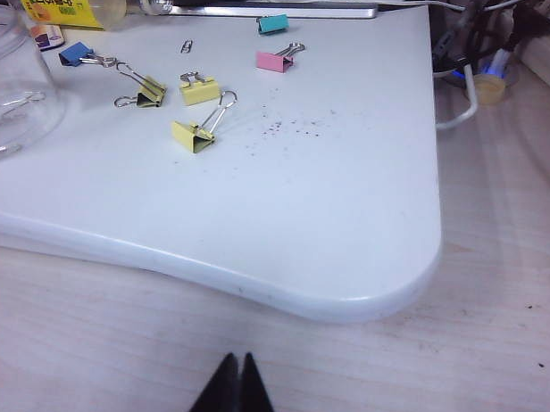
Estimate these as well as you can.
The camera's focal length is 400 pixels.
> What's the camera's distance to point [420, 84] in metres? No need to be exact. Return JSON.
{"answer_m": 0.29}
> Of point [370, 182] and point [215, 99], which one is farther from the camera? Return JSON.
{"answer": "point [215, 99]"}
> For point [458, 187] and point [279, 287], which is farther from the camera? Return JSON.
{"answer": "point [458, 187]"}
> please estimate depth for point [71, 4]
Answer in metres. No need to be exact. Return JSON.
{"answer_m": 0.40}
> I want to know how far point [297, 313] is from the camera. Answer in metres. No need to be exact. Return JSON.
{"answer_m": 0.18}
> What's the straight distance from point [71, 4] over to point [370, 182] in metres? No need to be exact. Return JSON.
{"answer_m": 0.36}
